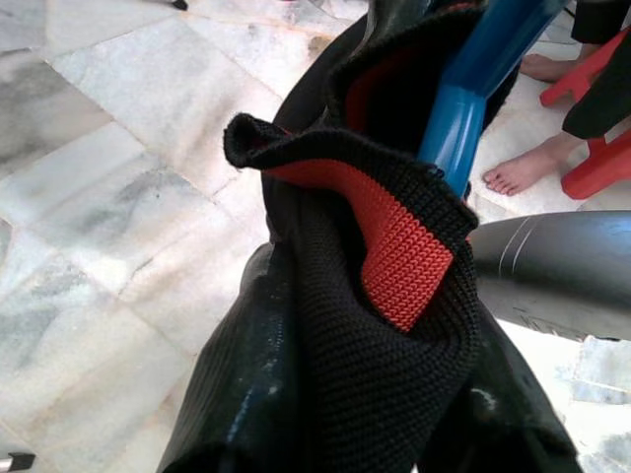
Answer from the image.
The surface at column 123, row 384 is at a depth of 74 centimetres.
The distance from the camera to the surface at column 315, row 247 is 7 centimetres.
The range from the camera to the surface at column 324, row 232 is 7 centimetres.
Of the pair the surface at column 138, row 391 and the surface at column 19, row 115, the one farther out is the surface at column 19, row 115.
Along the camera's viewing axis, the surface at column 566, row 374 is 91 centimetres out.
